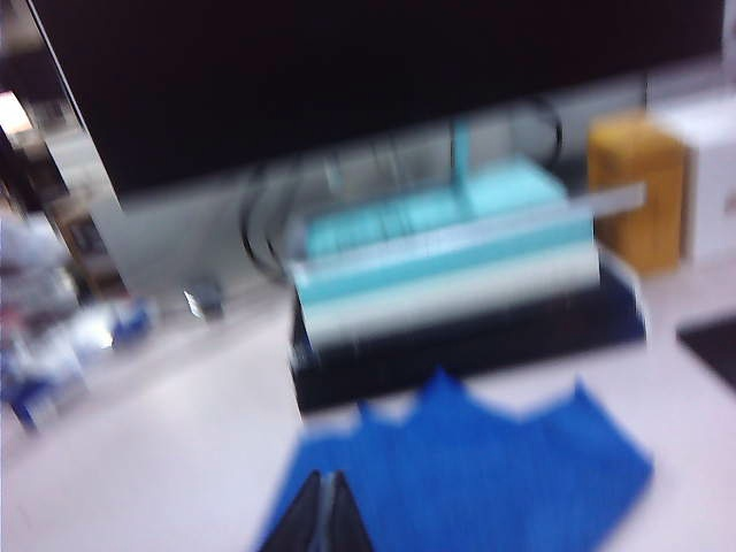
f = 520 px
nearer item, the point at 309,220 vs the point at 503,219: The point at 503,219
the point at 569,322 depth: 0.426 meters
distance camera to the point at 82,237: 0.701 meters
